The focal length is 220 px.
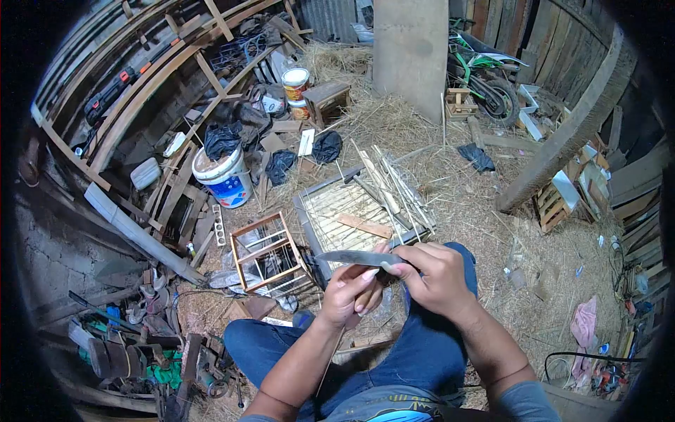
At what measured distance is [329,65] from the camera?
1567mm

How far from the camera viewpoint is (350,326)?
31.8 centimetres

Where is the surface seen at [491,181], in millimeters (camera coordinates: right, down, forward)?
(837, -205, 1025)

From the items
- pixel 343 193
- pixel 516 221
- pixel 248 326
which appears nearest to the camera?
pixel 248 326

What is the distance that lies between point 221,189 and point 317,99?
2.502ft

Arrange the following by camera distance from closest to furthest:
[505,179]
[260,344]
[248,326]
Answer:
1. [260,344]
2. [248,326]
3. [505,179]

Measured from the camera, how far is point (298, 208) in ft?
2.490

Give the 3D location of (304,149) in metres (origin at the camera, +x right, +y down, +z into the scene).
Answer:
(-0.262, -0.428, 1.304)

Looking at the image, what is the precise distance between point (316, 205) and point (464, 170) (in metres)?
0.886

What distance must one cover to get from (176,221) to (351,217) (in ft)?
4.013

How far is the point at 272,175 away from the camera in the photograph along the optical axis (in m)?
1.238

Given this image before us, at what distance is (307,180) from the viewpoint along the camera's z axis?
1196 mm

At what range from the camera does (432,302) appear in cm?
25.8

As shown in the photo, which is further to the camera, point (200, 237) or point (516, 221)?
point (200, 237)

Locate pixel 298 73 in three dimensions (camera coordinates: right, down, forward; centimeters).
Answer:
(-31.1, -95.2, 118.6)

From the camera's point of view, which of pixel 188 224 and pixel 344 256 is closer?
pixel 344 256

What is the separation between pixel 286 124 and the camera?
1.447m

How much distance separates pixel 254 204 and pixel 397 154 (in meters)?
0.898

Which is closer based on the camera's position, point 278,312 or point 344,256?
point 344,256

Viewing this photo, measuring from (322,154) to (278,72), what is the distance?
1046mm

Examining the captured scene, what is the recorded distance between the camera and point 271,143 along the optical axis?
1.297 metres

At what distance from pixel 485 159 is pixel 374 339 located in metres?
1.137

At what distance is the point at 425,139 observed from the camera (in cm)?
125.0
